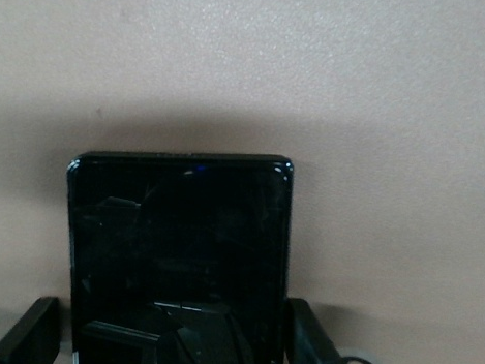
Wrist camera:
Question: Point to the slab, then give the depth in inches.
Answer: (179, 237), 4.9 in

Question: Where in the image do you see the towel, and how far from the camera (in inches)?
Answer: The camera can't see the towel from here.

